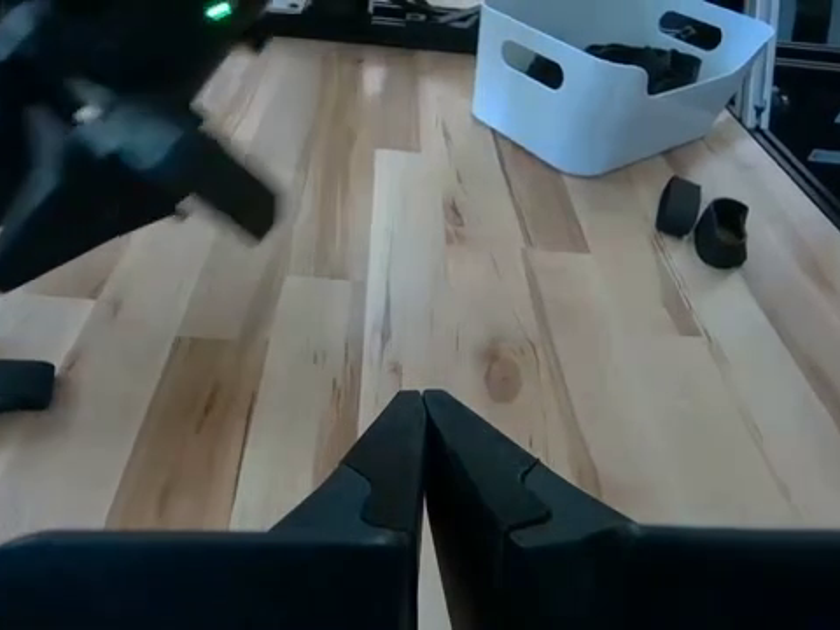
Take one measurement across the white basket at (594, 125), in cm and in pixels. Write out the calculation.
True span ≈ 20.1 cm
Edges: (475, 88), (739, 88)
Span in pixels = 739 - 475 = 264 px
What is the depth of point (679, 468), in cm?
23.5
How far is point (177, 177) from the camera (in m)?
0.157
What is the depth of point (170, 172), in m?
0.156
